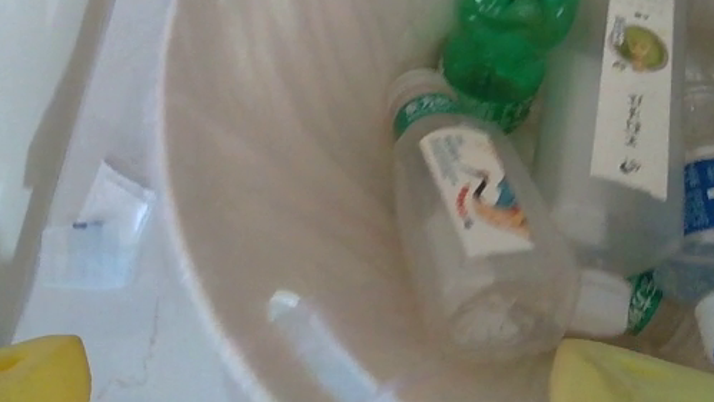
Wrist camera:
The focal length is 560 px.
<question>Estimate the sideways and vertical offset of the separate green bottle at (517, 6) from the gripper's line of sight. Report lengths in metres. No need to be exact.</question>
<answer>Adjust 0.10 m to the right and 0.02 m up.</answer>
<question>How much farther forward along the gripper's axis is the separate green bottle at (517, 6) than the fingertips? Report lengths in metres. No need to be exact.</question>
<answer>0.22 m ahead.</answer>
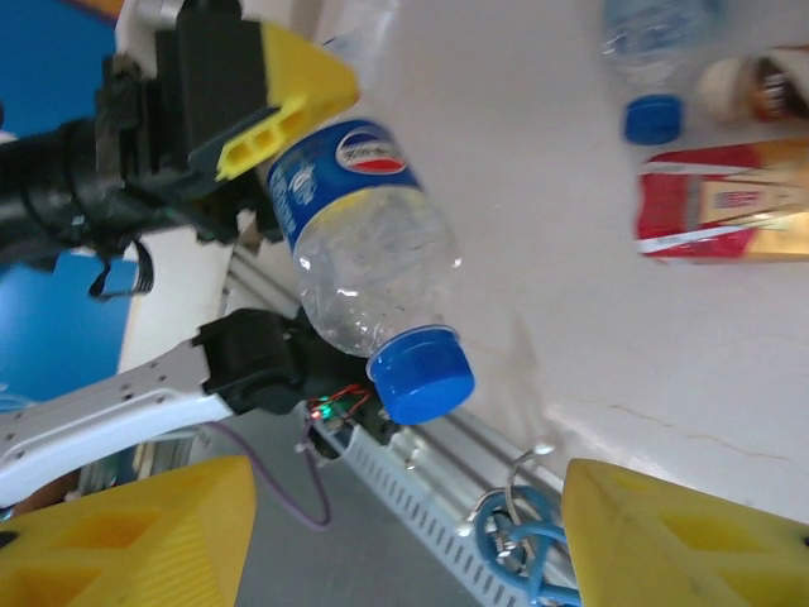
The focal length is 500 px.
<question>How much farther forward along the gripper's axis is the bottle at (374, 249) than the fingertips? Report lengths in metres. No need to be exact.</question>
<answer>0.09 m ahead.</answer>
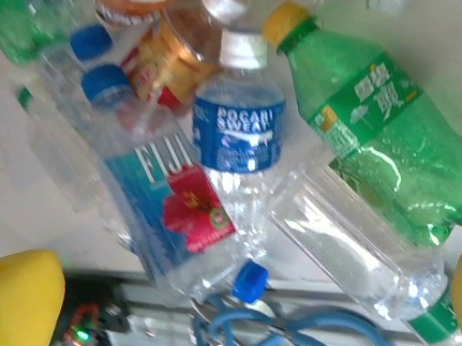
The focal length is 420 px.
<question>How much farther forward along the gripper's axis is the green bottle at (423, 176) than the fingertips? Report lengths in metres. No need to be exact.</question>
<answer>0.11 m ahead.</answer>
